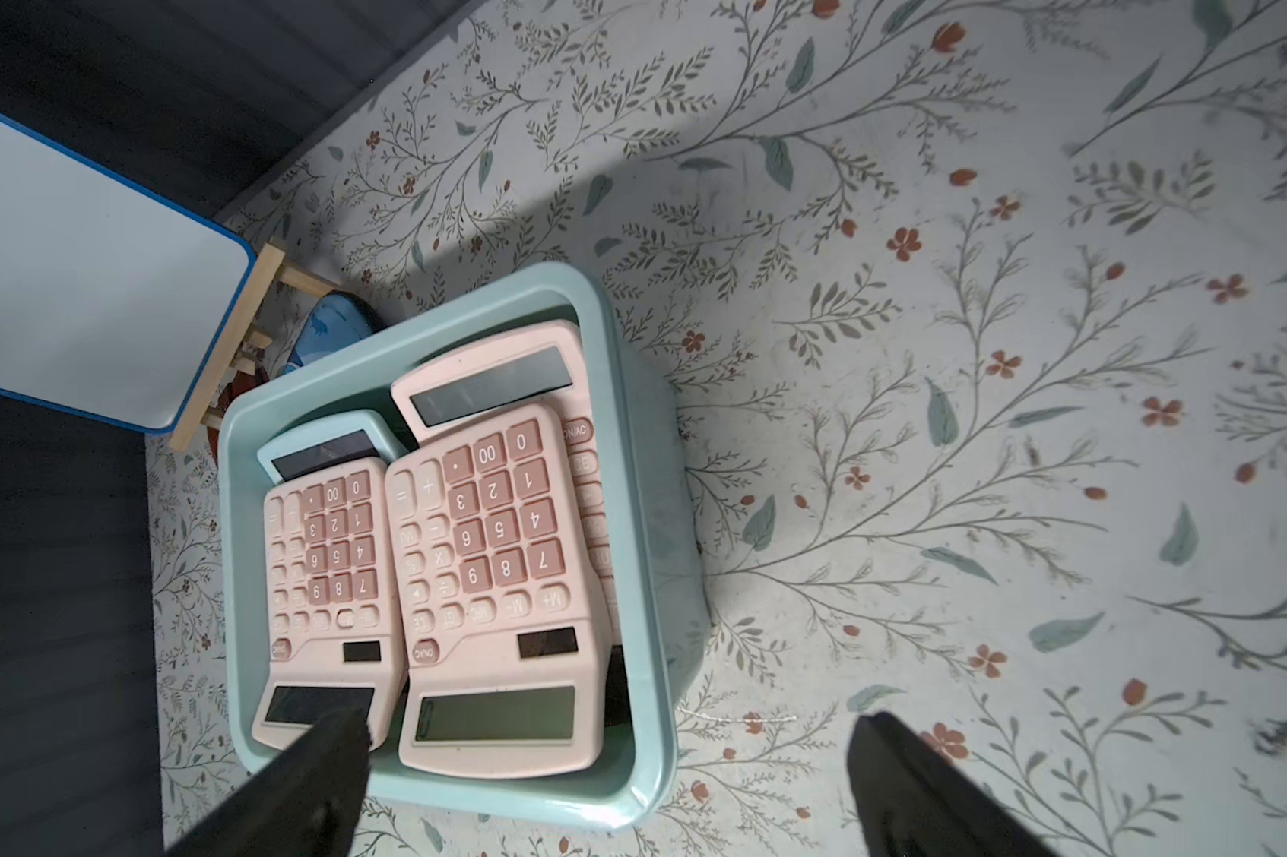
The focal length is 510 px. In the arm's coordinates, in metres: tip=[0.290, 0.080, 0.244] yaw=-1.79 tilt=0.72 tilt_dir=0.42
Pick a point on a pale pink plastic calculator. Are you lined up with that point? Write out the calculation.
Pale pink plastic calculator: pixel (340, 659)
Going straight down, the gripper lands at: (802, 573)
Error right in the image ≈ -0.239 m
Error up in the image ≈ -0.048 m
Image right, in the arm's axes = (cos(yaw), sin(yaw)) = (cos(-1.79), sin(-1.79)) = (-0.217, -0.976)
Image up, in the arm's axes = (-sin(yaw), cos(yaw)) = (0.976, -0.217)
Move = error right × image right + error up × image up = -0.239 × (-0.217, -0.976) + (-0.048) × (0.976, -0.217) = (0.005, 0.244) m
New position = tip + move = (0.290, 0.080) + (0.005, 0.244) = (0.295, 0.324) m
Length of the move = √(0.005² + 0.244²) = 0.244 m
Lined up (within 0.02 m)? 0.244 ≥ 0.02, so no
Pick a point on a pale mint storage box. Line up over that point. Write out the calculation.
Pale mint storage box: pixel (608, 795)
Going straight down, the gripper lands at: (802, 573)
Error right in the image ≈ -0.051 m
Error up in the image ≈ -0.065 m
Image right, in the arm's axes = (cos(yaw), sin(yaw)) = (cos(-1.79), sin(-1.79)) = (-0.217, -0.976)
Image up, in the arm's axes = (-sin(yaw), cos(yaw)) = (0.976, -0.217)
Move = error right × image right + error up × image up = -0.051 × (-0.217, -0.976) + (-0.065) × (0.976, -0.217) = (-0.052, 0.064) m
New position = tip + move = (0.290, 0.080) + (-0.052, 0.064) = (0.238, 0.144) m
Length of the move = √((-0.052)² + 0.064²) = 0.082 m
Already lined up (within 0.02 m)? 0.082 ≥ 0.02, so no
